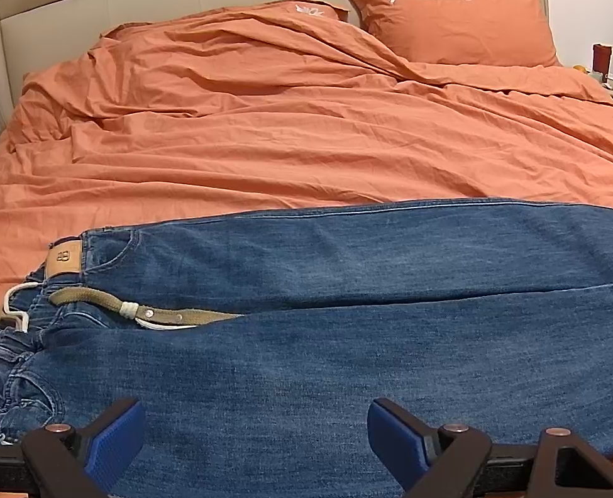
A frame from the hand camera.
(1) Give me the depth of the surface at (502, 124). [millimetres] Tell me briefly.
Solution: 846 mm, roughly.
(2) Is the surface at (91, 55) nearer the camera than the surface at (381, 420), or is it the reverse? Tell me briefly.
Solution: Going with the surface at (381, 420).
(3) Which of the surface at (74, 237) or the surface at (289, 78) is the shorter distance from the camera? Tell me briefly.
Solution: The surface at (74, 237), by the look of it.
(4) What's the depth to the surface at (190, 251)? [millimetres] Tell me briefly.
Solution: Around 532 mm.
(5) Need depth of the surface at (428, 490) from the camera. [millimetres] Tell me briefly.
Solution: It's about 73 mm away.
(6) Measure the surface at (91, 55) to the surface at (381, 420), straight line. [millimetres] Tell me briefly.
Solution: 1236 mm
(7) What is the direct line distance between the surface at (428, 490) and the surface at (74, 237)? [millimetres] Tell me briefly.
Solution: Somewhere around 582 mm.
